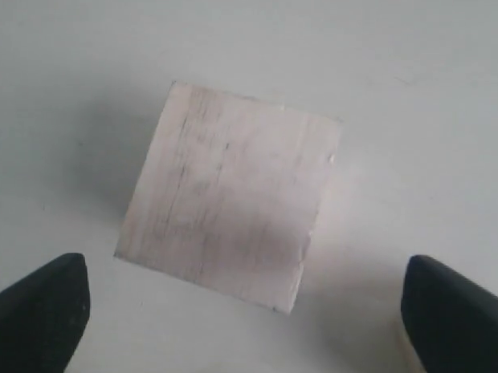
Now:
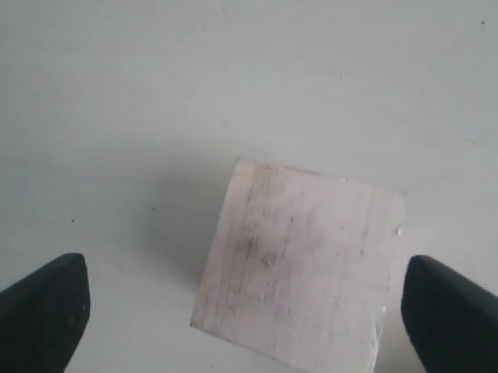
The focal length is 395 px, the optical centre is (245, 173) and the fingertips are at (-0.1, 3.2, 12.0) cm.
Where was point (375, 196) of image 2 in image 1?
[311, 123]
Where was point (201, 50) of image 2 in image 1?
out of view
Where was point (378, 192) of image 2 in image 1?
[314, 120]
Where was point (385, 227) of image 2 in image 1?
[318, 154]
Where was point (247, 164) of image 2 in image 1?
[184, 87]
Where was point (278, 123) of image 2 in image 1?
[219, 57]
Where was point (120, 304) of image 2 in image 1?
[43, 245]
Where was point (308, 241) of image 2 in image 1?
[242, 168]
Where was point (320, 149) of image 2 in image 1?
[261, 86]
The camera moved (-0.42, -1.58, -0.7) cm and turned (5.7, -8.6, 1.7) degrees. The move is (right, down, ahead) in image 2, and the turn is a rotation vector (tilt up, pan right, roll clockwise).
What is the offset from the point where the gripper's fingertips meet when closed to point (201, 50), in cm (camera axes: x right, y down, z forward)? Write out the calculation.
Match in image 1: out of view, so can't triangulate
Depth by eye: about 30.8 cm
Right of the camera = (x - centre x) * depth / focal length = (201 - 245) * 30.8 / 395 = -3.4 cm
Down from the camera = (y - centre y) * depth / focal length = (50 - 173) * 30.8 / 395 = -9.6 cm
From the fingertips = (right, down, depth) - fingertips = (-3.4, -9.6, 30.8) - (-0.1, 3.2, 12.0) = (-3.3, -12.8, 18.8) cm
Would the fingertips close on that exact spot? no
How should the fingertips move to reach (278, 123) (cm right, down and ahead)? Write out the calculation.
Match in image 1: (219, 57)
Lens distortion: small
With the camera's turn undone = (219, 57) rotated by (-5.7, 8.6, -1.7) degrees = (276, 99)
Parallax in y = 99 - 123 = -24 px
Pixels from centre = 99 - 173 = -74 px
Depth = (focal length * move down - pixels from centre * move ahead) / parallax = (395 * (-1.58) - (-74) * (-0.7)) / (-24) = (-624.1 - 51.8) / (-24) = -675.9 / (-24) = 28.2 cm
Right of the camera = (x - centre x) * depth / focal length = (278 - 245) * 28.2 / 395 = 2.4 cm
Down from the camera = (y - centre y) * depth / focal length = (123 - 173) * 28.2 / 395 = -3.6 cm
From the fingertips = (right, down, depth) - fingertips = (2.4, -3.6, 28.2) - (-0.1, 3.2, 12.0) = (2.5, -6.8, 16.2) cm
Would the fingertips close on that exact spot? no
